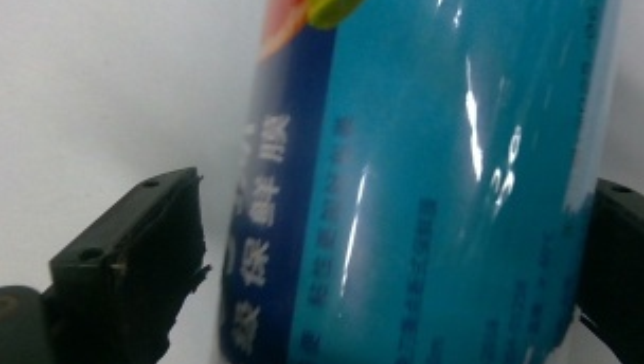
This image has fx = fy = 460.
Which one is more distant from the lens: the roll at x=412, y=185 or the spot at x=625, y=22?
The spot at x=625, y=22, it's more distant.
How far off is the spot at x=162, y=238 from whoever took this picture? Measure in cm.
About 7.8 centimetres from the camera.
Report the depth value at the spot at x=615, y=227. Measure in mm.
About 74 millimetres from the camera.
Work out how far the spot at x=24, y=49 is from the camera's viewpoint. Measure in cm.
It's 12.1 centimetres away.
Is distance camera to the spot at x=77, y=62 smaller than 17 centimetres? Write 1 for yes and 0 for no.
1
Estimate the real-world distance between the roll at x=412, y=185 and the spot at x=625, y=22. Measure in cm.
approx 9.4 centimetres
